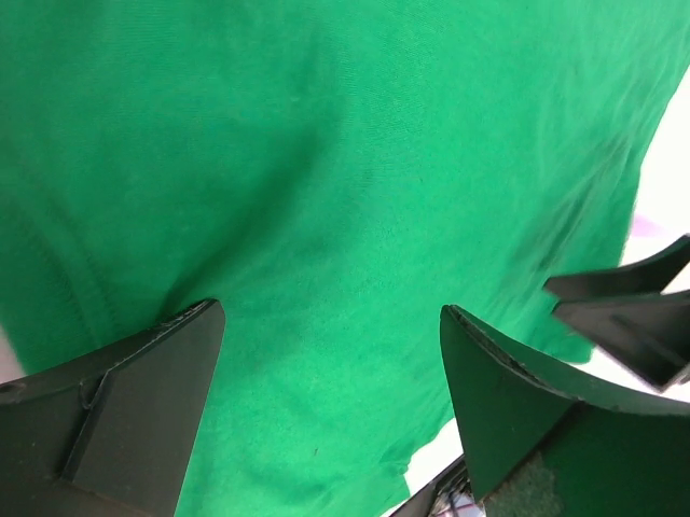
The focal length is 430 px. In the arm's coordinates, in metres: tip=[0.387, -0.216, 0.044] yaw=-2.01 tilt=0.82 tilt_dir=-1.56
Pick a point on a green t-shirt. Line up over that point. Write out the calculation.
Green t-shirt: pixel (339, 169)
Spot straight below the gripper: (284, 281)
Offset right in the picture ≈ 0.029 m
Offset up in the picture ≈ 0.038 m
Picture right, in the arm's axes = (cos(yaw), sin(yaw)) = (cos(-2.01), sin(-2.01)) = (-0.425, -0.905)
Picture up, in the arm's axes = (-sin(yaw), cos(yaw)) = (0.905, -0.425)
Move = offset right × picture right + offset up × picture up = 0.029 × (-0.425, -0.905) + 0.038 × (0.905, -0.425) = (0.022, -0.042) m
Goal = tip + move = (0.387, -0.216) + (0.022, -0.042) = (0.409, -0.258) m
Distance to move = √(0.022² + (-0.042)²) = 0.047 m
Lined up to begin with (within 0.02 m)? 0.047 ≥ 0.02, so no
